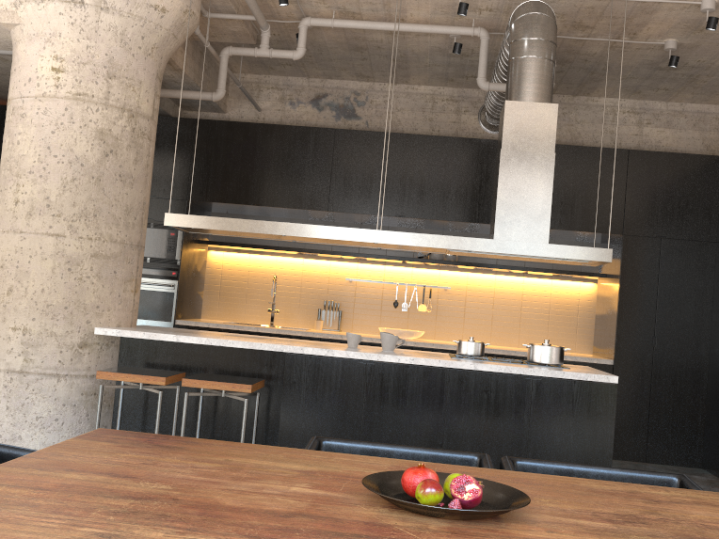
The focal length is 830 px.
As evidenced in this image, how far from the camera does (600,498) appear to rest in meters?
2.47

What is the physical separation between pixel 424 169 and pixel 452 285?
154cm

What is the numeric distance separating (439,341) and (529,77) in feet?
12.0

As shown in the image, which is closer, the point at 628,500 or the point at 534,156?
the point at 628,500

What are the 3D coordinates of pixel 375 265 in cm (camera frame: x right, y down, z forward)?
(17, -4, 933)

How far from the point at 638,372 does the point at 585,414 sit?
2942mm

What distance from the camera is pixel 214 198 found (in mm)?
8475

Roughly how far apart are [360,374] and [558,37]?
146 inches

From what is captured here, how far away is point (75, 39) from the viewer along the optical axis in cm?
575

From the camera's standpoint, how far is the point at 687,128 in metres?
9.17

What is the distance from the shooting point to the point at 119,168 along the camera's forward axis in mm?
5908

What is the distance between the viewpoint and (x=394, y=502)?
2061 millimetres

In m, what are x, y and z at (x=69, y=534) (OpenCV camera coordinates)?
(-0.57, 0.52, 1.65)

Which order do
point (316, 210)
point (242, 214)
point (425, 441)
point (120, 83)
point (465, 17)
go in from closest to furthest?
1. point (425, 441)
2. point (120, 83)
3. point (465, 17)
4. point (316, 210)
5. point (242, 214)

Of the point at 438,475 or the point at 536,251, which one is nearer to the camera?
the point at 438,475

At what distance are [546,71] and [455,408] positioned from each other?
2.45m

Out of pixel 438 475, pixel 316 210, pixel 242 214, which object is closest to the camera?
pixel 438 475

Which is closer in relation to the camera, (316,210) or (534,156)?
(534,156)

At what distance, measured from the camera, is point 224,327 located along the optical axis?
8.43 meters

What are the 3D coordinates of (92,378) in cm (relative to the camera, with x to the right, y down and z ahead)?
(-186, 76, 581)

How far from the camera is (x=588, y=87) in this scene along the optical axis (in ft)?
29.3

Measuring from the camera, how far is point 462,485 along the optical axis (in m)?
2.12

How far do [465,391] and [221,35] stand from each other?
14.0ft
